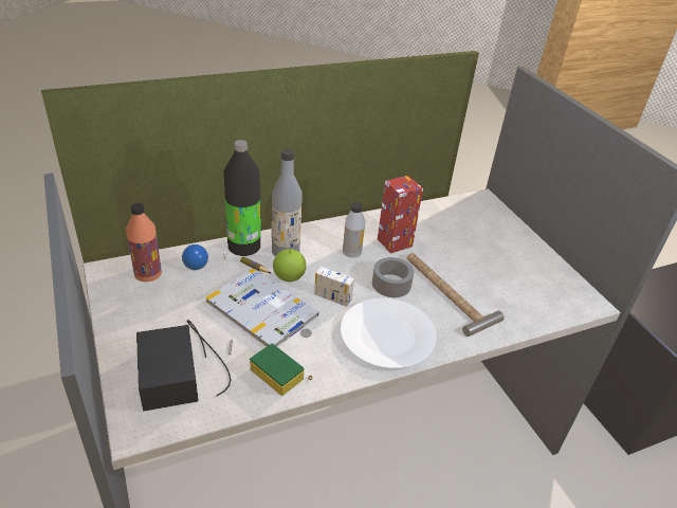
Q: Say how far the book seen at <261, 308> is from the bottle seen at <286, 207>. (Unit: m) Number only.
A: 0.26
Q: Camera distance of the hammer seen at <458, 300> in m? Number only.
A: 1.50
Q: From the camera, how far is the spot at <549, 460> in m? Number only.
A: 1.90
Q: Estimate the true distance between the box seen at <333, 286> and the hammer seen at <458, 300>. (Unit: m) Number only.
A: 0.31
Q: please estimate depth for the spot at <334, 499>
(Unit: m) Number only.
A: 1.75
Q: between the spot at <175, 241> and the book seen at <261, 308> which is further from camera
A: spot at <175, 241>
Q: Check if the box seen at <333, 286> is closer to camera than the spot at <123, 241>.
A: yes
